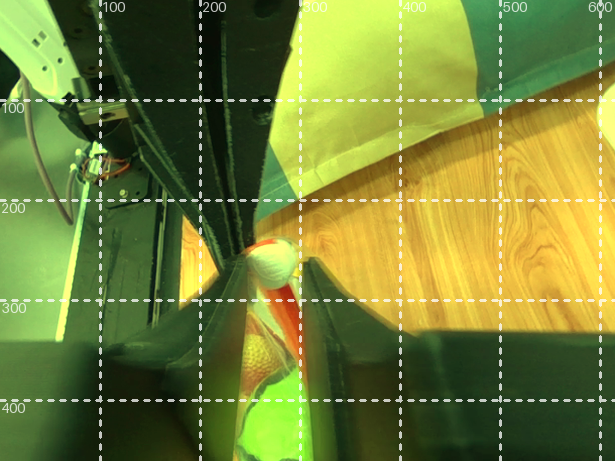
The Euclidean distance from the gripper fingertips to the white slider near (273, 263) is 2 mm.
